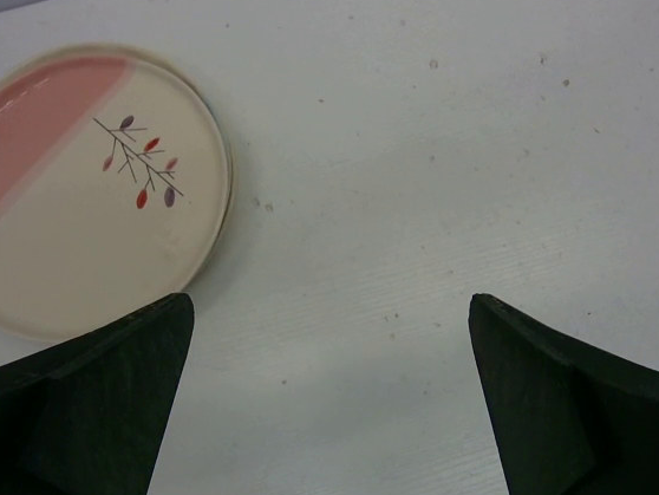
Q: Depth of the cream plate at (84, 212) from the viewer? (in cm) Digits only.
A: 33.2
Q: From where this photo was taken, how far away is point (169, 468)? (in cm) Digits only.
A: 32.6
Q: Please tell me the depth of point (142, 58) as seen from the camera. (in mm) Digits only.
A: 348
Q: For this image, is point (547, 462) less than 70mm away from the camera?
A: No
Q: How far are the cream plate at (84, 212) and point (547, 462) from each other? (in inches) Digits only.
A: 13.1
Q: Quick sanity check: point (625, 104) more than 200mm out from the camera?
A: Yes
